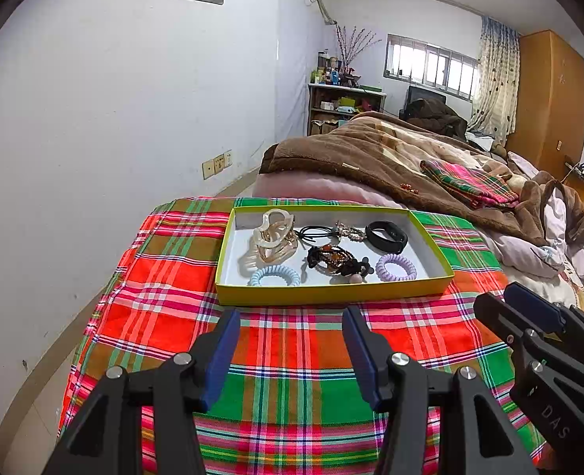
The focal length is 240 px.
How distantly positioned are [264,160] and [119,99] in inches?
23.64

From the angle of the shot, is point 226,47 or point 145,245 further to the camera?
point 226,47

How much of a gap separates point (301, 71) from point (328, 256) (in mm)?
2112

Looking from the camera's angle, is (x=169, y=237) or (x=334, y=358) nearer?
(x=334, y=358)

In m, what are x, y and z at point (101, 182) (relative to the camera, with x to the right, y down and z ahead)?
(-0.659, -0.202, 0.636)

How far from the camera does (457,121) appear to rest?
1.748m

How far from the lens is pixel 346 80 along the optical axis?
1942 millimetres

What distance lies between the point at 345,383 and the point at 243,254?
7.79 inches

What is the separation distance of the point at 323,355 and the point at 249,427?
0.308ft

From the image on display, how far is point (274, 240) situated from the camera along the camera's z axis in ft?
0.935

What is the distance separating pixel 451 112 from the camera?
177.2 cm

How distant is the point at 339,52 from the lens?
1.990 meters

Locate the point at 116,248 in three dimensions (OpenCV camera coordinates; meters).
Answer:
(-0.686, 0.033, 0.766)

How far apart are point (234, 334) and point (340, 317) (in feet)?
0.512

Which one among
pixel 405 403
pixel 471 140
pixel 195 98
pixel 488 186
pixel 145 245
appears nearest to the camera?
pixel 405 403

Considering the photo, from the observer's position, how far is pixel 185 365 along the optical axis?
6.8 cm

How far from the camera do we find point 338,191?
1.716ft

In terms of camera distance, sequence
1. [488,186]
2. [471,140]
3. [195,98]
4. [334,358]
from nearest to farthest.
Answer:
[334,358] < [488,186] < [195,98] < [471,140]

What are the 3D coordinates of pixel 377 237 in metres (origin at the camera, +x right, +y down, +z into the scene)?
(0.117, -0.001, 0.320)

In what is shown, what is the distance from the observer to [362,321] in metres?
0.099

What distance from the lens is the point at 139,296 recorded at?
0.771ft

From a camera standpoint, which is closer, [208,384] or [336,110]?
[208,384]

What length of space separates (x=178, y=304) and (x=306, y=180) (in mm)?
399
